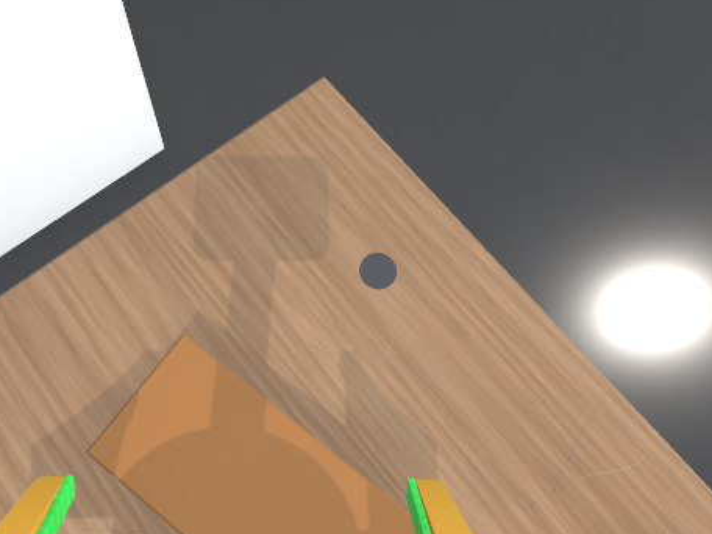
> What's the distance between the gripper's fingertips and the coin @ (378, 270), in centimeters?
22.3
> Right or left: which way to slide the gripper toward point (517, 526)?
right
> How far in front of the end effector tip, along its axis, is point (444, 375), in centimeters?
18.1
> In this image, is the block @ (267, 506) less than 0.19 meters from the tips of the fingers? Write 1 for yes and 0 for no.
1
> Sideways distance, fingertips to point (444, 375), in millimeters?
97 right
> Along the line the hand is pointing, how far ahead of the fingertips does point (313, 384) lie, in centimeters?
17.4
